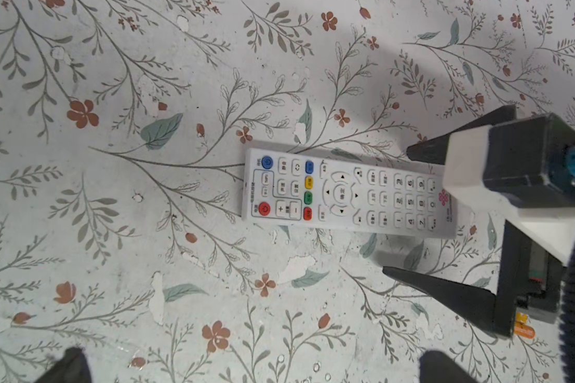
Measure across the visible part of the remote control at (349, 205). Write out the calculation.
Actual span: about 4.8 cm
Edge pixels: (347, 230), (353, 162)
Span in pixels = sqrt((353 - 347)^2 + (230 - 162)^2) = 68 px
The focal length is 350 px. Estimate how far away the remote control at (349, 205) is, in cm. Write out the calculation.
Depth = focal length * actual span / span in pixels = 350 * 4.8 / 68 = 24.7 cm
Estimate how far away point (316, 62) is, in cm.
29.0
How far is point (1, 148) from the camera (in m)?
0.210
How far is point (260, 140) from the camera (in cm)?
26.5
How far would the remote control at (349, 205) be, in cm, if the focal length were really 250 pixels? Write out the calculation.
Depth = focal length * actual span / span in pixels = 250 * 4.8 / 68 = 17.6 cm
